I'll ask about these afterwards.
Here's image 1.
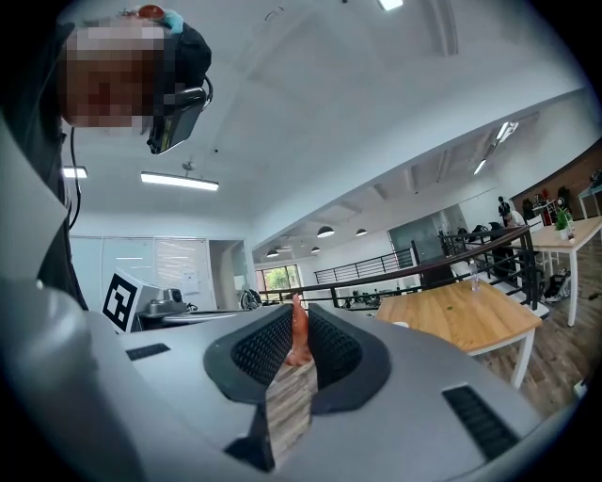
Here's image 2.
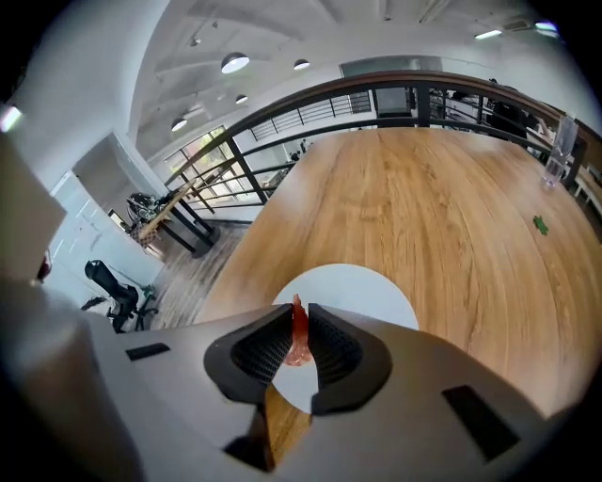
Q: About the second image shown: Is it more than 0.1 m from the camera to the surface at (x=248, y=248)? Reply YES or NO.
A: YES
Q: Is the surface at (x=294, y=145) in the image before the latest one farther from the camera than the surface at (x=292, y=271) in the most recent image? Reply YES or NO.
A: YES
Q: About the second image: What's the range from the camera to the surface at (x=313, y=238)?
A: 0.21 m
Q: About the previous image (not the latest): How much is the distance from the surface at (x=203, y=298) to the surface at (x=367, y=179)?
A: 3.22 m
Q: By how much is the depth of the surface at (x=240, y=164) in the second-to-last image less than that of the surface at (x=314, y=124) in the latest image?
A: 2.00 m
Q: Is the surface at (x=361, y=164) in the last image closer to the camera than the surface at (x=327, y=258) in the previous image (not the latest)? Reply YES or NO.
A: YES
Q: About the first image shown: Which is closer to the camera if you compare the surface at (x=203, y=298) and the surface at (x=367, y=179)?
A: The surface at (x=367, y=179)
